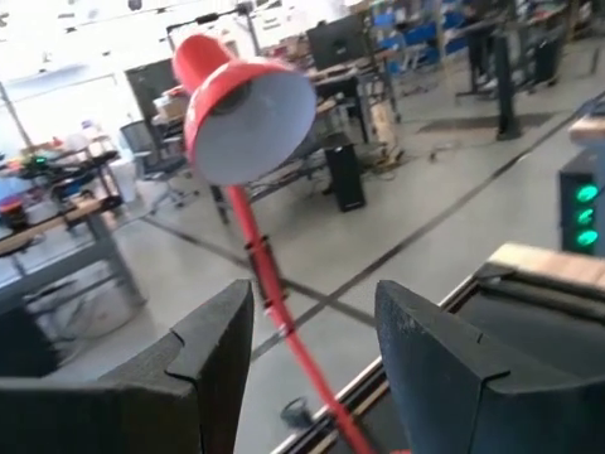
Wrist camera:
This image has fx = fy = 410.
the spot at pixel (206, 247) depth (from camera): 3.88 m
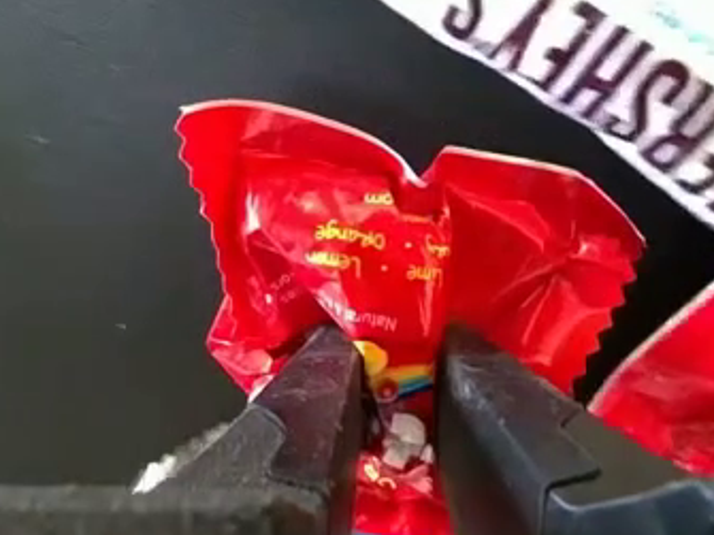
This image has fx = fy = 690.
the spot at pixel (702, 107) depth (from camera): 0.09 m
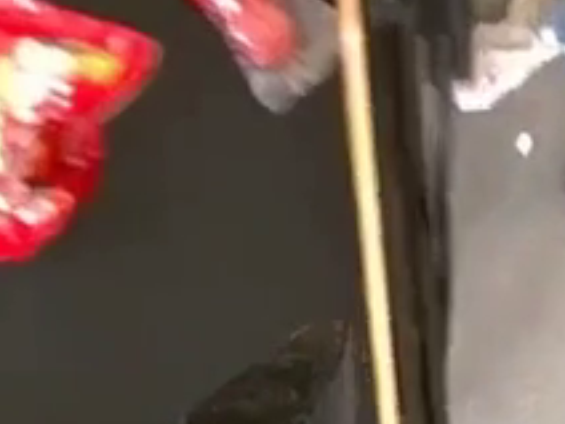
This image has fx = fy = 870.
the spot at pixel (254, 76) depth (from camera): 0.29 m
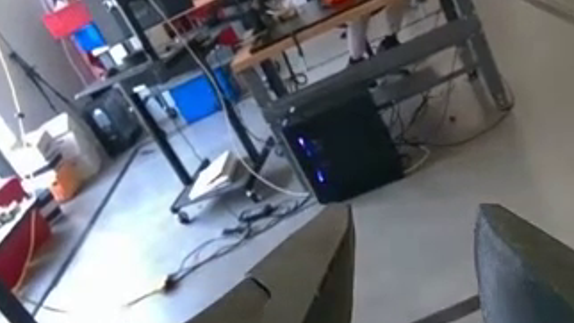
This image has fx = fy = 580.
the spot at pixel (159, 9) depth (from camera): 3.14 m
